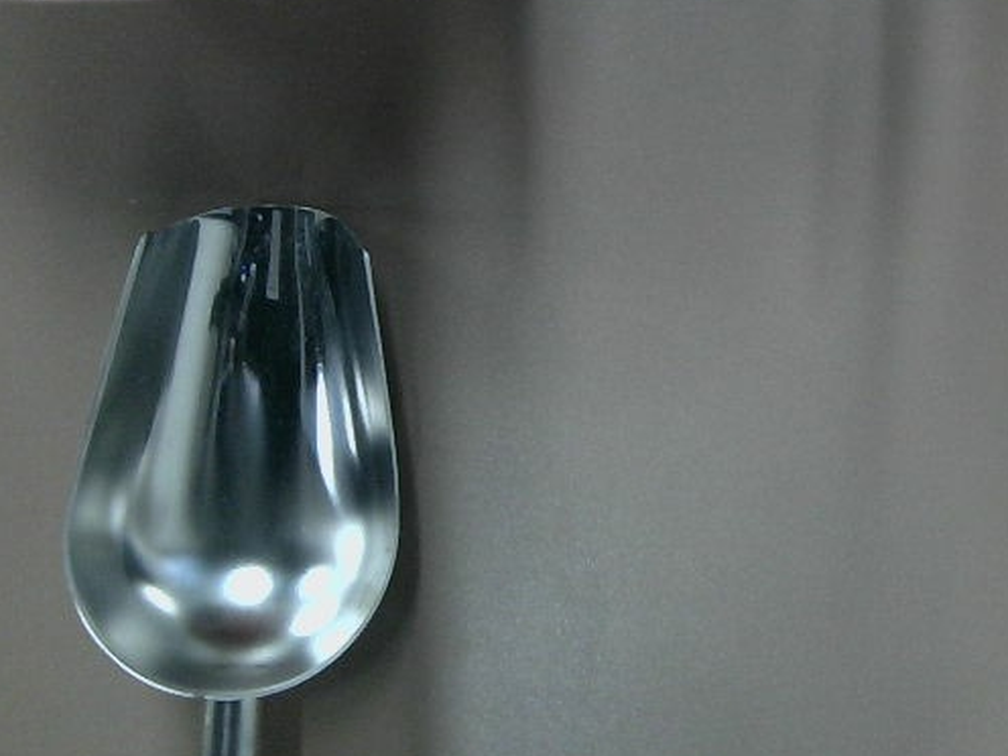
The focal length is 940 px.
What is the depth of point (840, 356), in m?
0.325
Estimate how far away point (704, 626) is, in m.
0.333
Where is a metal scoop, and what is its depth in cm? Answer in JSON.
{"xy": [234, 521], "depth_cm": 29.4}
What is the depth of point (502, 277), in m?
0.316
